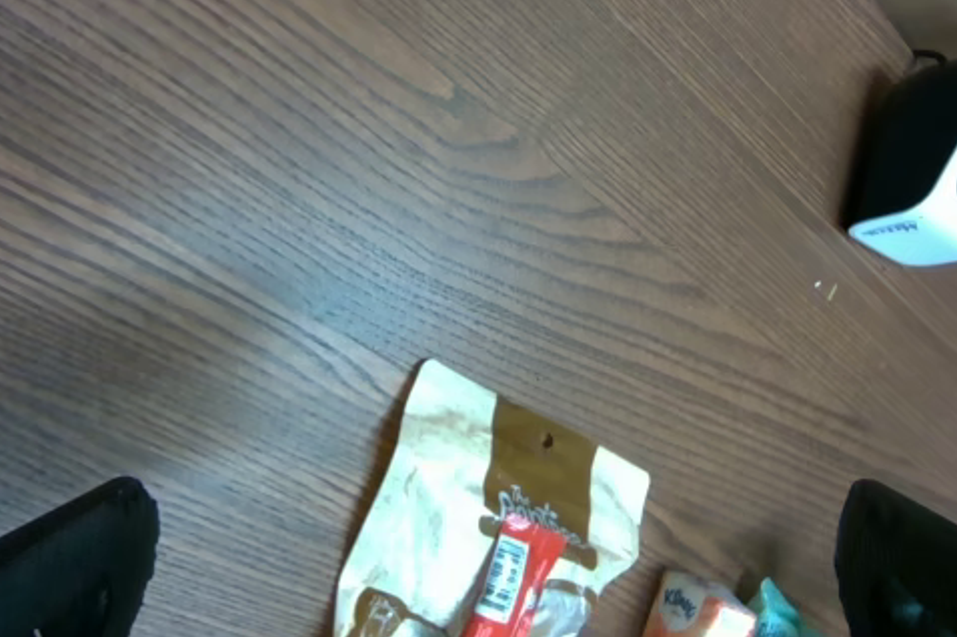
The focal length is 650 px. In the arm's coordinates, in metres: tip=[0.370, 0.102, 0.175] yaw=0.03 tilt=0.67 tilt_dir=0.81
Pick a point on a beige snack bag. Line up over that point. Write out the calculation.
Beige snack bag: pixel (489, 463)
Going straight down, the gripper lands at: (258, 366)
Error right in the picture ≈ 0.095 m
Error up in the picture ≈ -0.046 m
Picture right, in the arm's axes = (cos(yaw), sin(yaw)) = (cos(0.03), sin(0.03)) = (1.000, 0.030)
Picture up, in the arm's axes = (-sin(yaw), cos(yaw)) = (-0.030, 1.000)
Move = error right × picture right + error up × picture up = 0.095 × (1.000, 0.030) + (-0.046) × (-0.030, 1.000) = (0.096, -0.043) m
Target = tip + move = (0.370, 0.102) + (0.096, -0.043) = (0.466, 0.059) m
Length of the move = √(0.096² + (-0.043)²) = 0.105 m
Lined up already (within 0.02 m)? 0.105 ≥ 0.02, so no
